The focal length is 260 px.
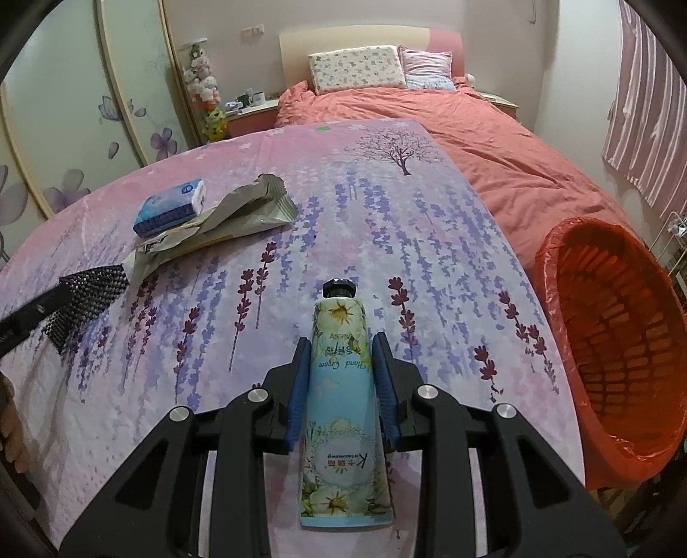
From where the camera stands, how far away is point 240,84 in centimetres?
155.6

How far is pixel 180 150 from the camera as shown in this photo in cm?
158.4

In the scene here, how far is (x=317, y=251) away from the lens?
6.71 inches

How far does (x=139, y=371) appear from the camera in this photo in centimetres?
12.0

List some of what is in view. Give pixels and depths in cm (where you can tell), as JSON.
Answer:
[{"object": "floral tablecloth", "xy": [387, 215], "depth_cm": 19.0}, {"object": "orange-lined trash basket", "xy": [618, 344]}, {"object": "hand cream tube", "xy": [341, 386], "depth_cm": 9.3}, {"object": "salmon cover", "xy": [493, 141], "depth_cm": 89.4}]

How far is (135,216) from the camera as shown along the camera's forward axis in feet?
0.784

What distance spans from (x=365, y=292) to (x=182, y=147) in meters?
2.200

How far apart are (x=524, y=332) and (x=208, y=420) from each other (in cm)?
15.4

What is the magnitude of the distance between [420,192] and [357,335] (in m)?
0.149

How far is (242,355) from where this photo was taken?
0.128 m

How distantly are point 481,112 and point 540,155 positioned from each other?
56.0cm

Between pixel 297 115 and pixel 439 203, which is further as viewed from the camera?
pixel 297 115

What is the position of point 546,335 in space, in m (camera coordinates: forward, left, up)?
(0.118, -0.118, -0.032)

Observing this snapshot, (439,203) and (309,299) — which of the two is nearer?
(309,299)

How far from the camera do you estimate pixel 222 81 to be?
1.495 meters

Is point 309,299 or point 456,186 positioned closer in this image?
point 309,299

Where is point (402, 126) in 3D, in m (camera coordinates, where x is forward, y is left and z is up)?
(0.317, -0.081, 0.212)

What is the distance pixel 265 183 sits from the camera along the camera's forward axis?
0.178 m
